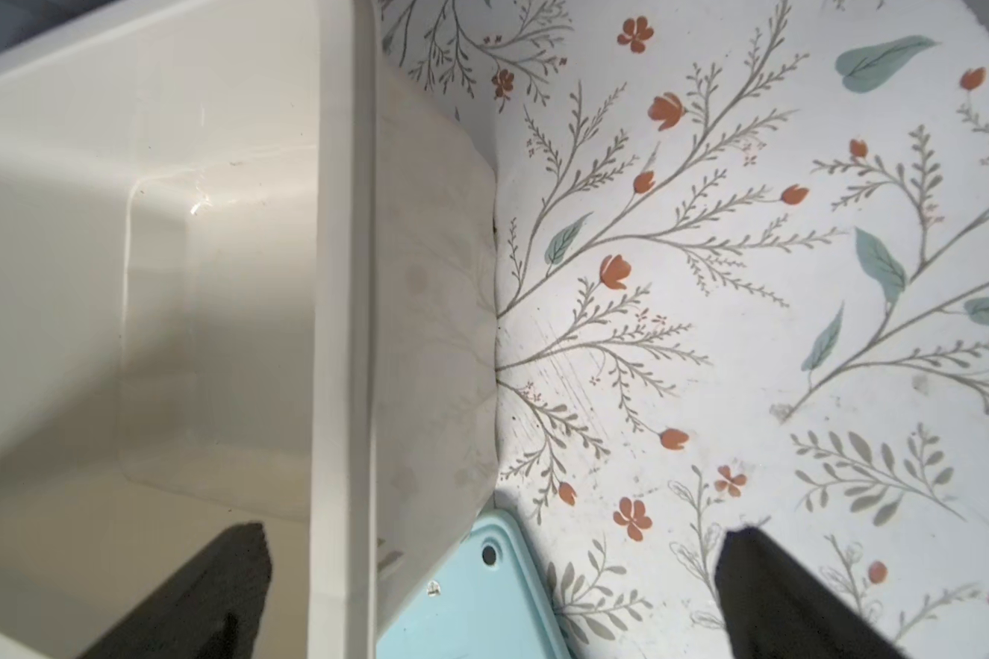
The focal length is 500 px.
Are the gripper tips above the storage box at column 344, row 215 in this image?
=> No.
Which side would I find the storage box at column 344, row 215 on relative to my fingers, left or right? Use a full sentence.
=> In the photo, the storage box at column 344, row 215 is found to the left of the gripper.
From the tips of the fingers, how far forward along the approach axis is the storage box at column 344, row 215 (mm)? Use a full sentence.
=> The approach depth from the fingertips to the storage box at column 344, row 215 is about 58 mm.
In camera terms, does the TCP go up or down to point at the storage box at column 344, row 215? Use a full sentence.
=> Seen from the hand camera, aiming at the storage box at column 344, row 215 calls for a shift up.
